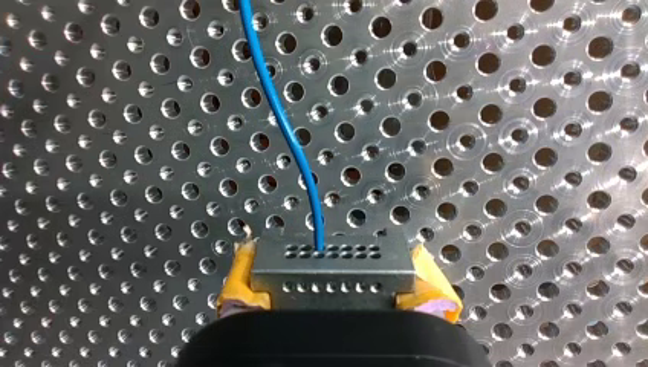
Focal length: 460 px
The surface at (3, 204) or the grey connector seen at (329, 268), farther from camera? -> the surface at (3, 204)
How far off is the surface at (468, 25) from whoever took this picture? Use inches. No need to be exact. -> 7 in
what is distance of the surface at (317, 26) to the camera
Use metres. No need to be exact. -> 0.19 m
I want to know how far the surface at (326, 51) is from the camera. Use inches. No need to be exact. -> 8 in
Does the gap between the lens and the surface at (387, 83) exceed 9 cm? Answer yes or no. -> yes
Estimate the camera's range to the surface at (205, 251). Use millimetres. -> 234 mm
